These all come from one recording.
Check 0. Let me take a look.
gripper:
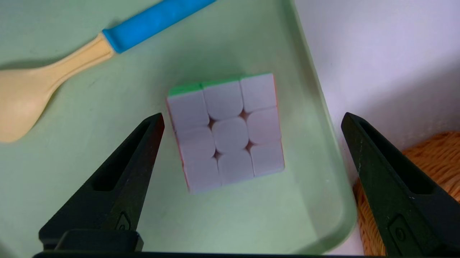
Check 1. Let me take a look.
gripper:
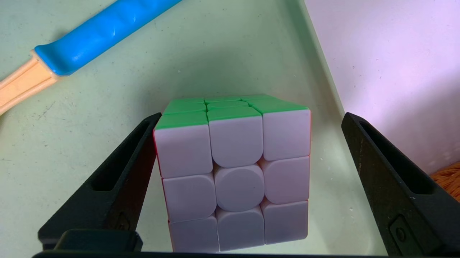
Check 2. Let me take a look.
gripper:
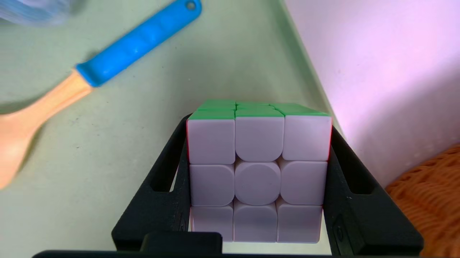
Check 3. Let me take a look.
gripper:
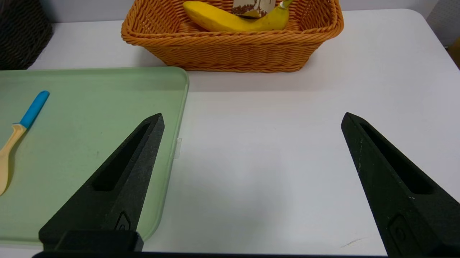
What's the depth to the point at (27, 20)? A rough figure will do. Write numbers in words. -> forty-one centimetres
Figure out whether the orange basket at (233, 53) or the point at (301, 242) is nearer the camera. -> the point at (301, 242)
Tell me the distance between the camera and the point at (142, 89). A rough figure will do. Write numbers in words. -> thirty-seven centimetres
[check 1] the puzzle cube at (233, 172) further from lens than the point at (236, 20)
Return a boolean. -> false
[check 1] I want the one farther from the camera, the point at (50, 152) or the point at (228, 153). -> the point at (50, 152)
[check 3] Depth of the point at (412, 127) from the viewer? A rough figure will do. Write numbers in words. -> thirty centimetres
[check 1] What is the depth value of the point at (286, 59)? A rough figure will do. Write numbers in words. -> thirteen centimetres
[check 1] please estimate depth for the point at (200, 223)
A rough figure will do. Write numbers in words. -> nine centimetres
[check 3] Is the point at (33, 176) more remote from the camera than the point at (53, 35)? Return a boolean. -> false
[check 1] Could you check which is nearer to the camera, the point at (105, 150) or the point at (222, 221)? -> the point at (222, 221)
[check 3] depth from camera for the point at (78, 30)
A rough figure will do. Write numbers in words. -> forty-nine centimetres
